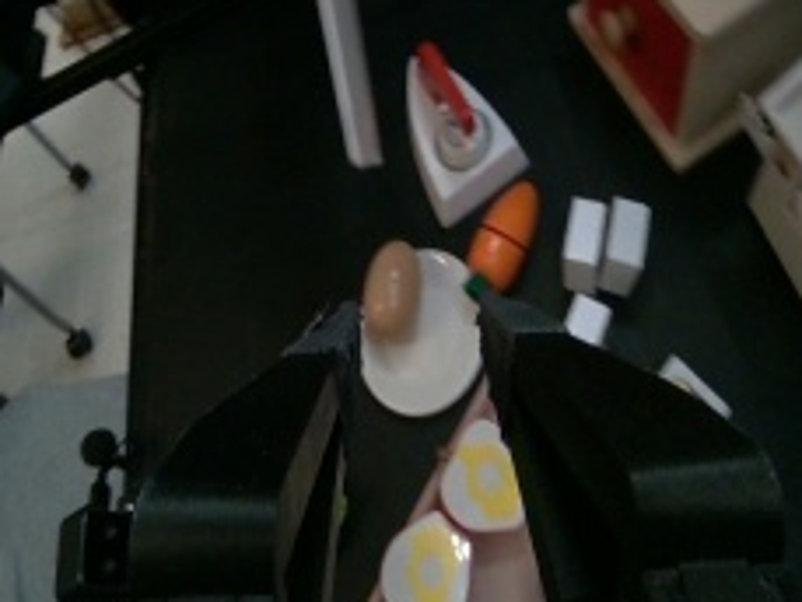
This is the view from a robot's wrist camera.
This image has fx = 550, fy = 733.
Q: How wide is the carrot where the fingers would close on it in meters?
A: approximately 0.033 m
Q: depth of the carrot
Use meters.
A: approximately 0.393 m
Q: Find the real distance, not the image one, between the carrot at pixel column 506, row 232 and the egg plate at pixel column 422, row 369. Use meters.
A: approximately 0.097 m
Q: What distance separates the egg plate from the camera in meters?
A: approximately 0.407 m
